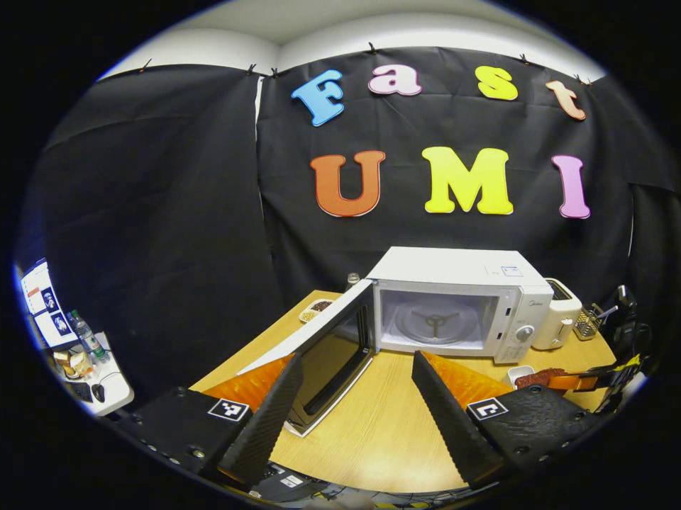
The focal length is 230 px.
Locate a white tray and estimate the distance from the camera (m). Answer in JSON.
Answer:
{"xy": [520, 373], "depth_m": 0.306}

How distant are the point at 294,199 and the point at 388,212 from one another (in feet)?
1.269

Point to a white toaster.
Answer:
[560, 323]

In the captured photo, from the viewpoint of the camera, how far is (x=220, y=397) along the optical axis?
77mm

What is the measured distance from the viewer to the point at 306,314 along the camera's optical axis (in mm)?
723

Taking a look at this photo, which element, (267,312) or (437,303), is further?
(267,312)

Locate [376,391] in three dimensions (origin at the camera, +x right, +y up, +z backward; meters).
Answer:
(0.069, -0.333, -0.401)

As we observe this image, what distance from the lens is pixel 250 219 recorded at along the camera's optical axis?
902 millimetres

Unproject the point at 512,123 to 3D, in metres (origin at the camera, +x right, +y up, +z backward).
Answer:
(0.641, 0.593, -0.538)

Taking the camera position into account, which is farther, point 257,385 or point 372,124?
point 372,124

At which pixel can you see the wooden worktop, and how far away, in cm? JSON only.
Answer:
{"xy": [379, 424], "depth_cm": 30.8}

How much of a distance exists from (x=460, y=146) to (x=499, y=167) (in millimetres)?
171

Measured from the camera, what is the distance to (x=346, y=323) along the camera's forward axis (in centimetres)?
38.6

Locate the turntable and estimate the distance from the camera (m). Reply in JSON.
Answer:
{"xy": [436, 323], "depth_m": 0.538}

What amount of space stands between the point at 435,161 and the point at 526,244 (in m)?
0.493

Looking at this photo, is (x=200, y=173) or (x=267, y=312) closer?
(x=200, y=173)

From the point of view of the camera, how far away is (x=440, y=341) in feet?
1.540

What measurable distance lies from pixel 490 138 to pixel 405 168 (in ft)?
1.235

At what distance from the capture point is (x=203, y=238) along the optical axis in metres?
0.773

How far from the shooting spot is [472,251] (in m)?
0.551

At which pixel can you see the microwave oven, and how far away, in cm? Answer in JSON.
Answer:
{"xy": [456, 301], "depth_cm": 60.2}

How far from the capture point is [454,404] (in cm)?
7.0
